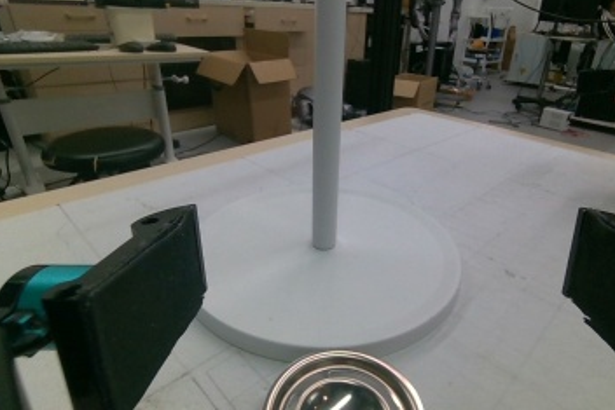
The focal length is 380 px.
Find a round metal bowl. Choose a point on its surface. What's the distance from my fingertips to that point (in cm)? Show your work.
Where the fingertips would meet: pixel (380, 222), depth ≈ 11.2 cm
Round metal bowl: pixel (336, 379), depth ≈ 18.9 cm
Ahead = object depth - fingertip depth = 18.9 - 11.2 = 7.7 cm
Right of the fingertips ≈ -1.5 cm
Down from the fingertips ≈ 8.4 cm
Distance = √(ahead² + right² + down²) = √(7.7² + (-1.5)² + 8.4²) = 11.5 cm
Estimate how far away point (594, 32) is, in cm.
349.4
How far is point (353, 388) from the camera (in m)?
0.186
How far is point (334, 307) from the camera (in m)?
0.229
